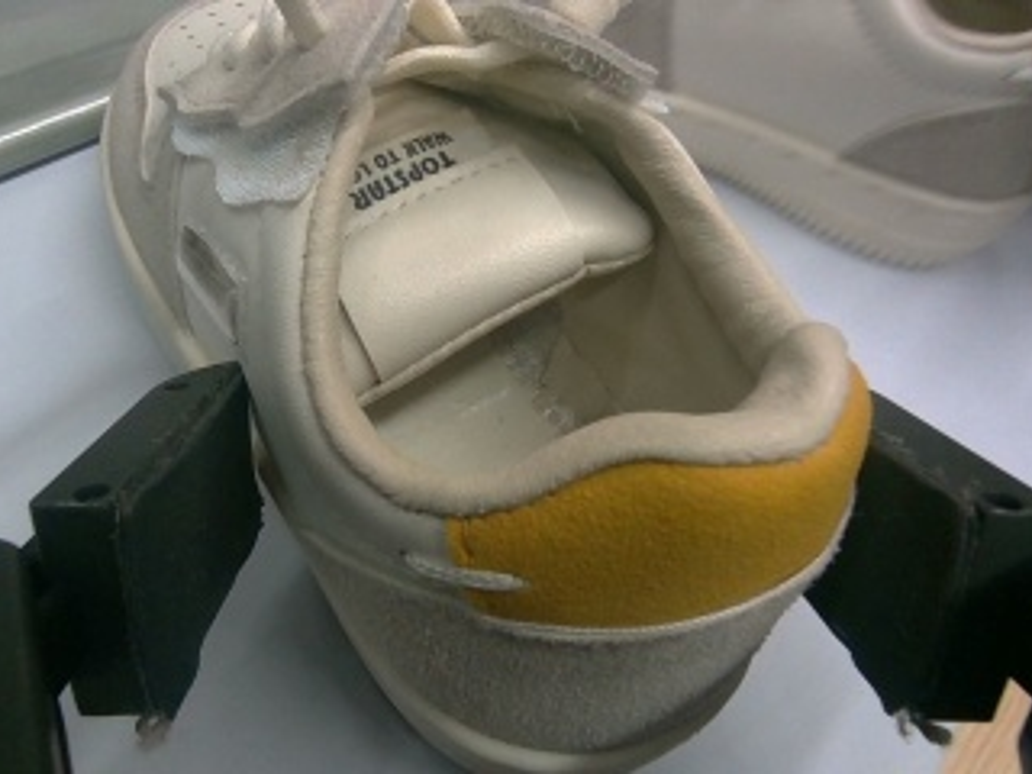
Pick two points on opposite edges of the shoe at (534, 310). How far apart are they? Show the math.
True size ≈ 6.6 cm
Edges: (263, 480), (712, 200)
Apparent size = √((712 - 263)² + (480 - 200)²) = 529 px
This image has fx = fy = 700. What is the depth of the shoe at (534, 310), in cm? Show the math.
Distance = focal length · true size / apparent size = 700 · 6.6 / 529 = 8.7 cm
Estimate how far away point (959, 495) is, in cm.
6.5
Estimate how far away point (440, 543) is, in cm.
6.5
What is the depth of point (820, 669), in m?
0.116
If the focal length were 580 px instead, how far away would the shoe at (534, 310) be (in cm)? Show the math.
Distance = focal length · true size / apparent size = 580 · 6.6 / 529 = 7.2 cm
